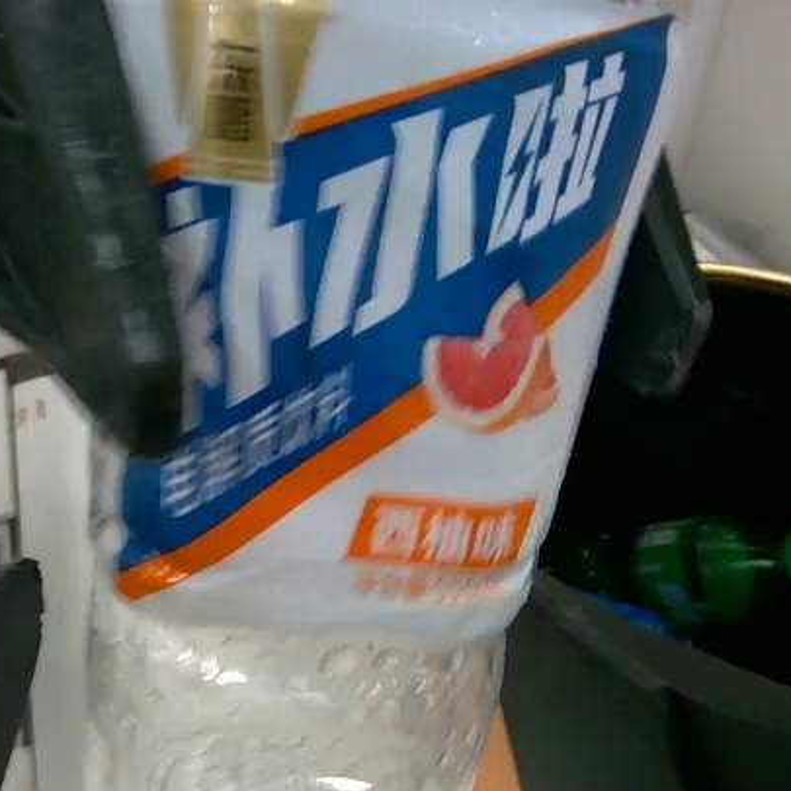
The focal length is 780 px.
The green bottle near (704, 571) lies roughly 0.345 m from the fingertips.
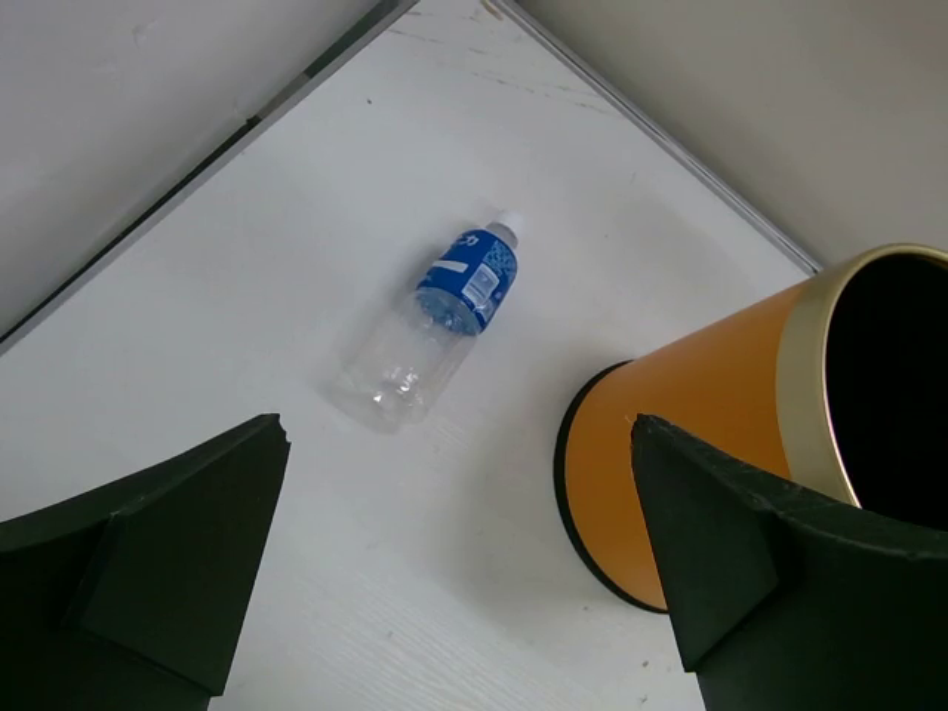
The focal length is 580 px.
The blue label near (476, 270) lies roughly 0.325 m from the fingertips.
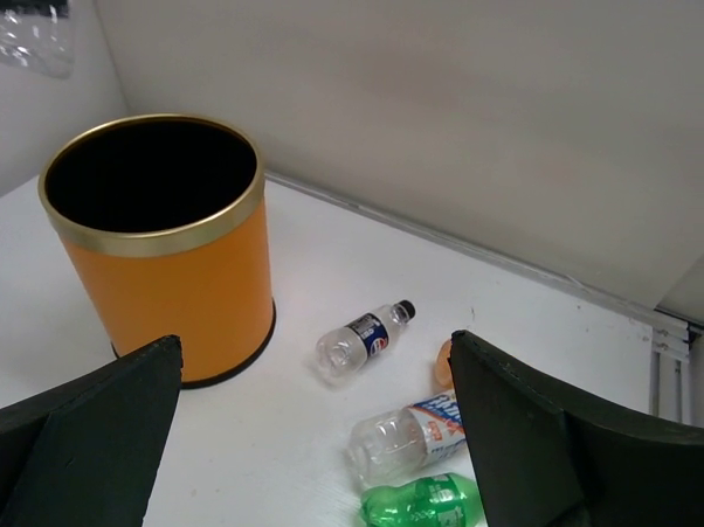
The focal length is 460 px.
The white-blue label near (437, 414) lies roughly 0.414 m from the fingertips.
